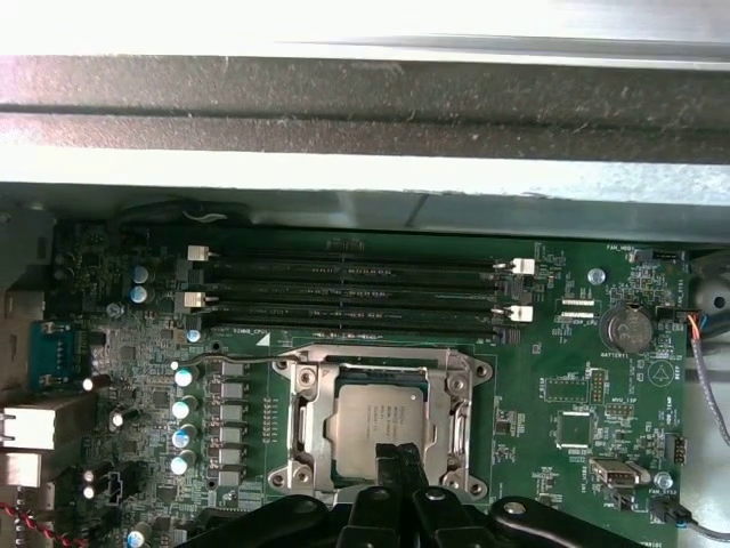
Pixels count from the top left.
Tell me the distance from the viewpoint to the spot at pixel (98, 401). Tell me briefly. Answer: 8.5in, roughly.
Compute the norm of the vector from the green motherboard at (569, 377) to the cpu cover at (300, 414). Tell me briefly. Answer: About 5.0in, straight-line.
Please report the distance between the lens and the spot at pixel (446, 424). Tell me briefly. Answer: Maybe 8.1in.
